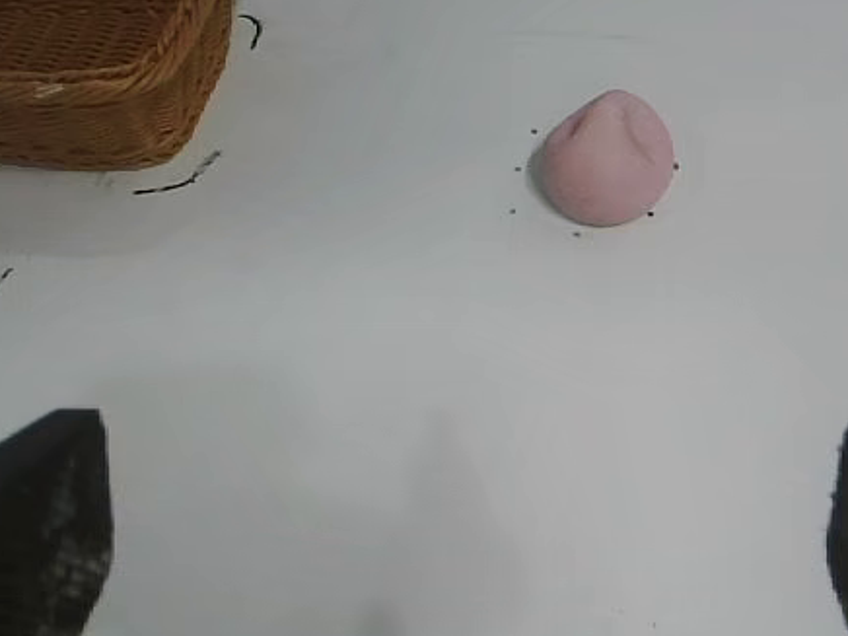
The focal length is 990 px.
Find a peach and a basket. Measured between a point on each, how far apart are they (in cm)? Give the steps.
Peach: pixel (603, 158), depth ≈ 45.4 cm
Basket: pixel (32, 4), depth ≈ 61.3 cm
Gap across the image ≈ 34.5 cm
Depth gap = 61.3 - 45.4 = 15.9 cm
Straight-line distance = √(gap across the image² + depth gap²) = √(34.5² + 15.9²) = 38.0 cm
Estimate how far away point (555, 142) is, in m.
0.471
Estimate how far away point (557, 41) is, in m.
0.583
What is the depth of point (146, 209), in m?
0.509
